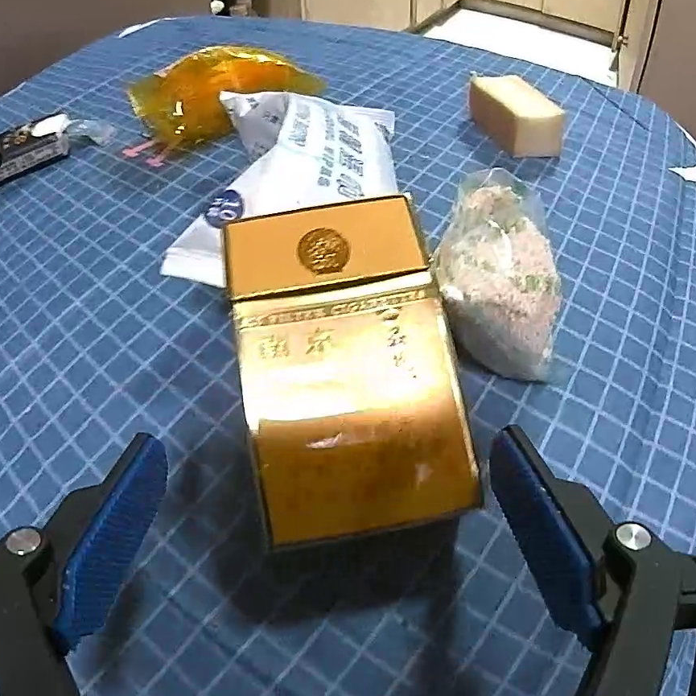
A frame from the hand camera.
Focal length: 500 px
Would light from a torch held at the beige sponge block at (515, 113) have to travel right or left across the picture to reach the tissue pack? left
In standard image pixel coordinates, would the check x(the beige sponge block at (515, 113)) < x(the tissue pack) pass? no
